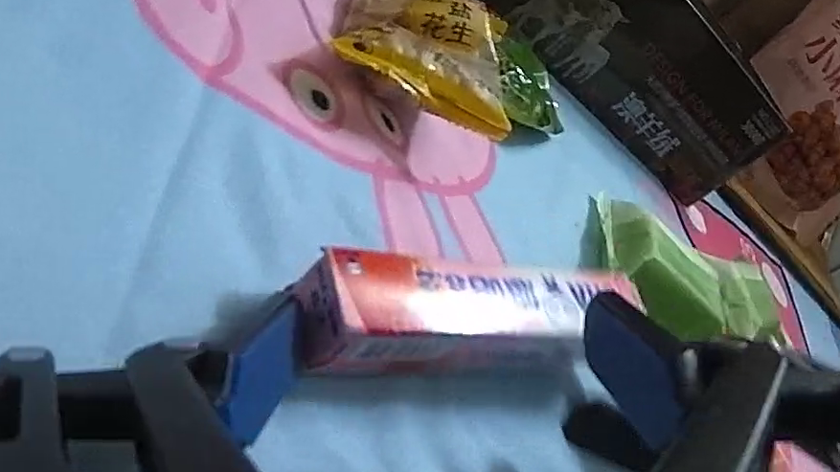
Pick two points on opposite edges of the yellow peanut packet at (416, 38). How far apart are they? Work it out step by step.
Actual size ≈ 6.5 cm
Edge pixels: (339, 3), (500, 77)
Size in the image = √((500 − 339)² + (77 − 3)²) = 177 px
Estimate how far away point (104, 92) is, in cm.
14.9
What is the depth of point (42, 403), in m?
0.071
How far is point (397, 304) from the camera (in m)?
0.141
